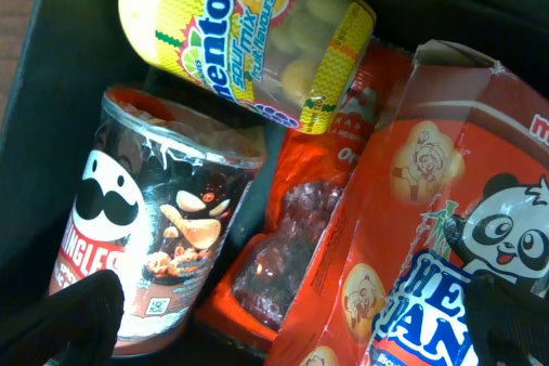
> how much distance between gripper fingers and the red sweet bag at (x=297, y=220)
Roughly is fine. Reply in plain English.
The separation between the fingertips and the red sweet bag at (x=297, y=220) measures 6 cm.
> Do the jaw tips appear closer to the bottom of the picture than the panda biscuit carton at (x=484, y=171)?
Yes.
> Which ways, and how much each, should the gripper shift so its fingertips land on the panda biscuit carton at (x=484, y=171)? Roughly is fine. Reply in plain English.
From the current fingertip position, the panda biscuit carton at (x=484, y=171) is reached by moving 5 cm right, 3 cm up and 2 cm forward.
